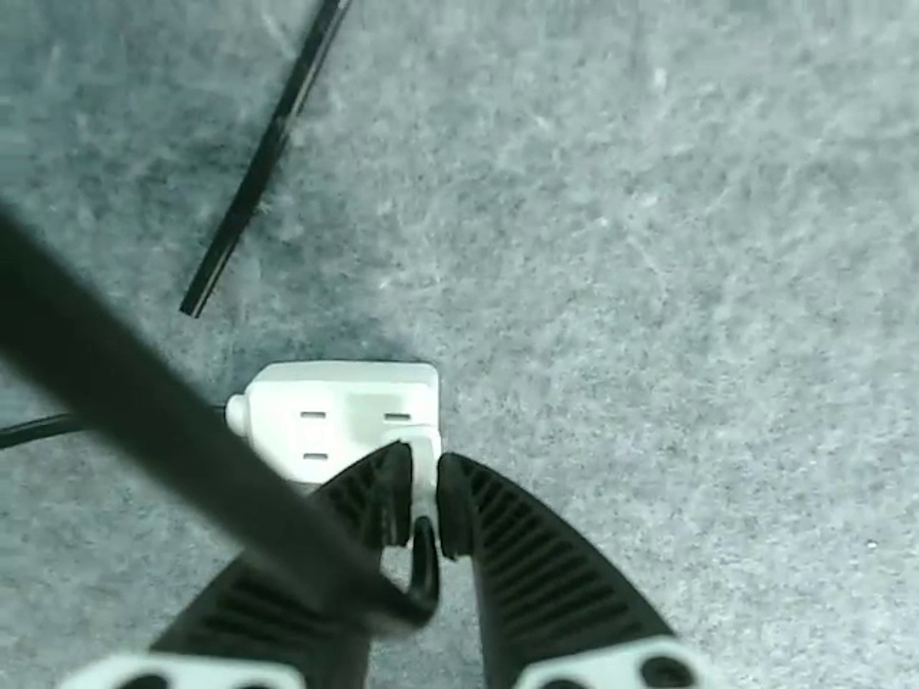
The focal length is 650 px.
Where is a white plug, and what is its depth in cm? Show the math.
Position in the image: (310, 416)
Opposite edges: (244, 394), (439, 442)
Apparent span = √((439 − 244)² + (442 − 394)²) = 201 px
Actual span ≈ 5.1 cm
Depth = focal length × actual span ÷ apparent span = 650 × 5.1 ÷ 201 = 16.5 cm
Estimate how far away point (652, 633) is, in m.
0.081
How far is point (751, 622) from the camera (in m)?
0.203
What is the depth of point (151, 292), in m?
0.173
